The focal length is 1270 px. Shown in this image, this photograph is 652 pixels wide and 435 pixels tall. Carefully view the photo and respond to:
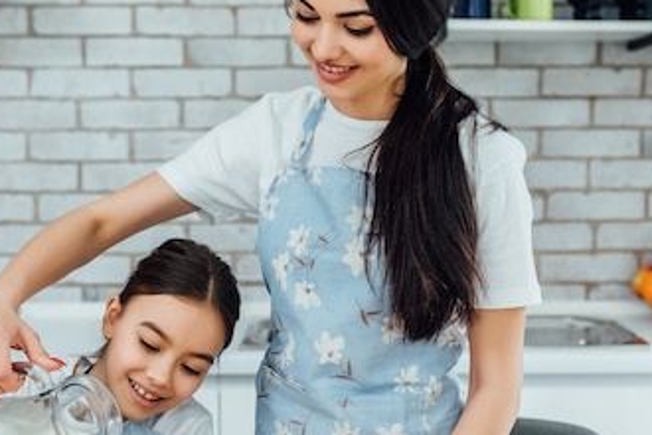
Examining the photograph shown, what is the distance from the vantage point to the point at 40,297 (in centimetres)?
300

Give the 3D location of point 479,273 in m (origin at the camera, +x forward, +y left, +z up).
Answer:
(1.47, -0.18, -0.06)

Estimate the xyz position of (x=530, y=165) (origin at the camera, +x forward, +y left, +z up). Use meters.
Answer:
(3.06, -0.48, 0.12)

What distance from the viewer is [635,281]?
3.07 m

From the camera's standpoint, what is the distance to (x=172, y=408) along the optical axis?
1.55 metres

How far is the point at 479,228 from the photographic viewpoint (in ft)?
4.90

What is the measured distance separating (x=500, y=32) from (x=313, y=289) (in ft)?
4.47

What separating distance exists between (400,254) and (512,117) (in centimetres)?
163

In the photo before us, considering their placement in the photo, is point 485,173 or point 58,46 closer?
point 485,173

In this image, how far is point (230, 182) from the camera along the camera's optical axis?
169cm

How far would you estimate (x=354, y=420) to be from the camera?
5.05 ft

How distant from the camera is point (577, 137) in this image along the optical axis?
3069 millimetres

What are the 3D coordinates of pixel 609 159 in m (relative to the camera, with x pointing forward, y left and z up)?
(3.08, -0.67, 0.14)

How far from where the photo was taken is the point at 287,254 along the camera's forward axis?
1.57 meters

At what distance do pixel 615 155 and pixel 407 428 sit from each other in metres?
1.69

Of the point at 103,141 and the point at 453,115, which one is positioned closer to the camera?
the point at 453,115

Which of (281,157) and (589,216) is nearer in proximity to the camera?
(281,157)

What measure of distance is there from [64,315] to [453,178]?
1.71 meters

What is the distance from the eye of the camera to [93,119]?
2.99 metres

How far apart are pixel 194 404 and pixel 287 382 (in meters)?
0.12

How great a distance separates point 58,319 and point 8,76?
23.2 inches
